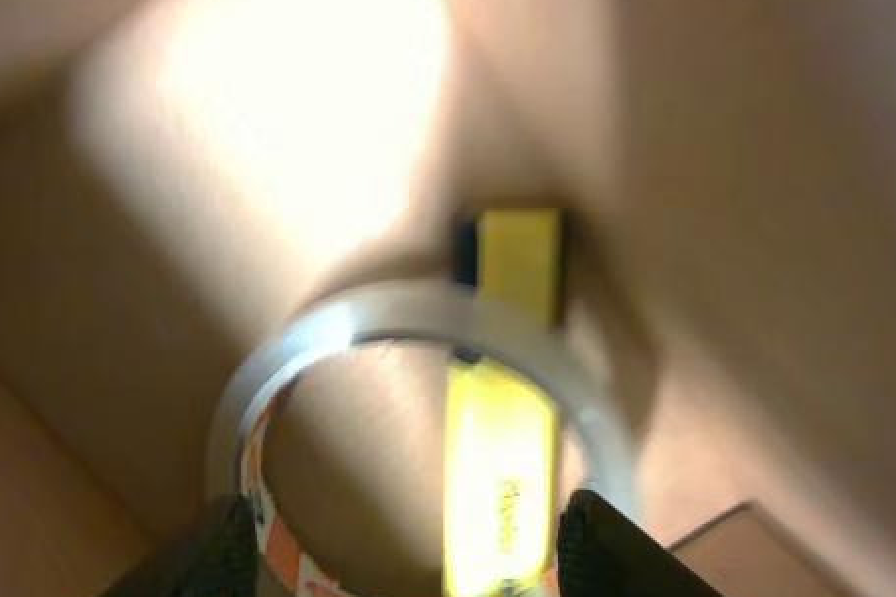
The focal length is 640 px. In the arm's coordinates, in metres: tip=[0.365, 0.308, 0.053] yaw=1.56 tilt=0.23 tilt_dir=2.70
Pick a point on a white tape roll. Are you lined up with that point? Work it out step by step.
White tape roll: at (430, 311)
Spot straight below the gripper: (380, 396)
Gap right in the picture ≈ 0.010 m
Gap up in the picture ≈ 0.025 m
Picture right, in the arm's axes = (cos(yaw), sin(yaw)) = (cos(1.56), sin(1.56)) = (0.011, 1.000)
Picture up, in the arm's axes = (-sin(yaw), cos(yaw)) = (-1.000, 0.011)
Move = gap right · picture right + gap up · picture up = 0.010 · (0.011, 1.000) + 0.025 · (-1.000, 0.011) = (-0.025, 0.010) m
New position = tip + move = (0.365, 0.308) + (-0.025, 0.010) = (0.340, 0.318) m
Length of the move = √((-0.025)² + 0.010²) = 0.027 m
Lined up (within 0.02 m)? 0.027 ≥ 0.02, so no
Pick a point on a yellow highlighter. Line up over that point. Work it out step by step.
Yellow highlighter: at (509, 254)
Spot straight below the gripper: (380, 396)
Gap right in the picture ≈ 0.027 m
Gap up in the picture ≈ 0.036 m
Picture right, in the arm's axes = (cos(yaw), sin(yaw)) = (cos(1.56), sin(1.56)) = (0.011, 1.000)
Picture up, in the arm's axes = (-sin(yaw), cos(yaw)) = (-1.000, 0.011)
Move = gap right · picture right + gap up · picture up = 0.027 · (0.011, 1.000) + 0.036 · (-1.000, 0.011) = (-0.036, 0.027) m
New position = tip + move = (0.365, 0.308) + (-0.036, 0.027) = (0.329, 0.335) m
Length of the move = √((-0.036)² + 0.027²) = 0.045 m
Lined up before moving (within 0.02 m)? 0.045 ≥ 0.02, so no
